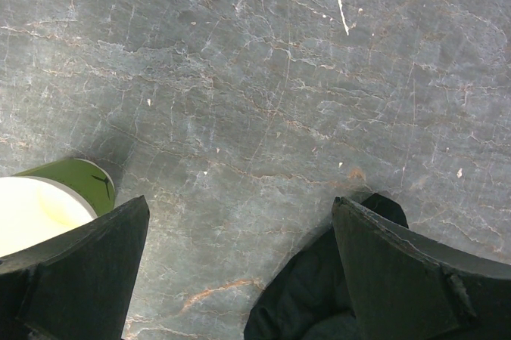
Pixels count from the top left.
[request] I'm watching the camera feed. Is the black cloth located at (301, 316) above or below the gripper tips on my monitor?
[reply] The black cloth located at (301, 316) appears below the gripper tips in the image.
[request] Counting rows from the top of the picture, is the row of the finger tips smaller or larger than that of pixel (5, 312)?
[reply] The row number is smaller for the finger tips.
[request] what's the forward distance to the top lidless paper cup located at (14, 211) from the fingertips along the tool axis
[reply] The top lidless paper cup located at (14, 211): 0.9 inches.
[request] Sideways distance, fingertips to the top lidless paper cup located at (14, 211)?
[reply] 5.4 inches left to line up with the top lidless paper cup located at (14, 211).
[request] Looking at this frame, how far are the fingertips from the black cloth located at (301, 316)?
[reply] The black cloth located at (301, 316) is 8.4 inches away.
